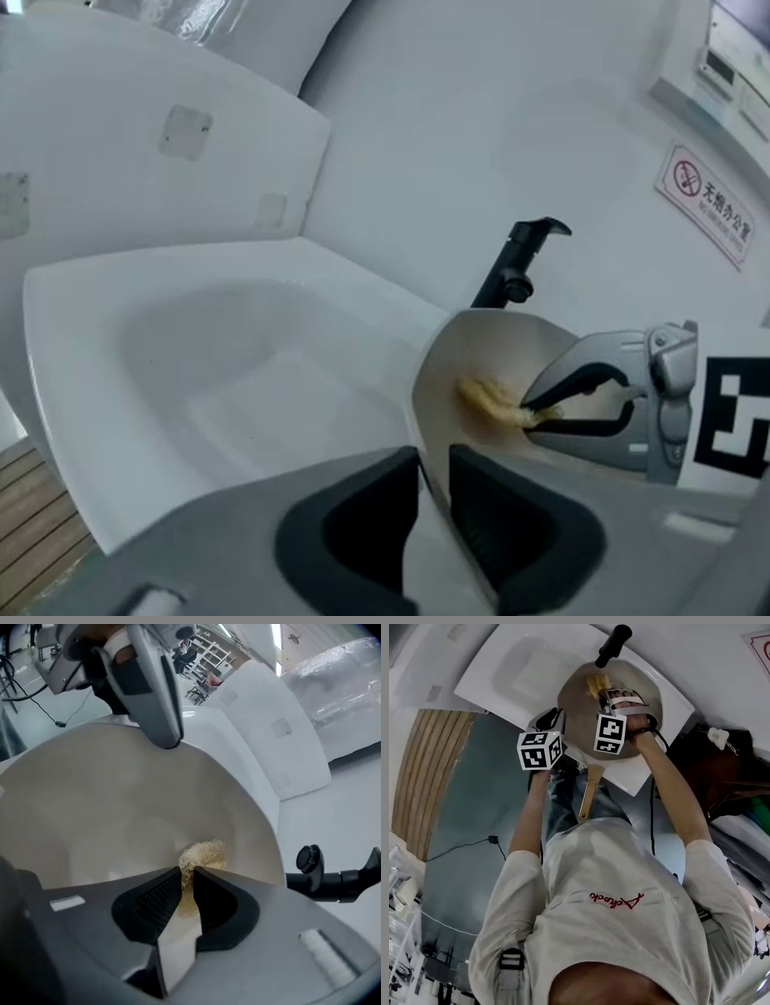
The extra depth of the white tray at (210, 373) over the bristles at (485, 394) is 0.056 meters.
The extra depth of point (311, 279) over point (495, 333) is 0.113 meters.
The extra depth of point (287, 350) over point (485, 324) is 0.117 meters.
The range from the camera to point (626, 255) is 0.276 meters.
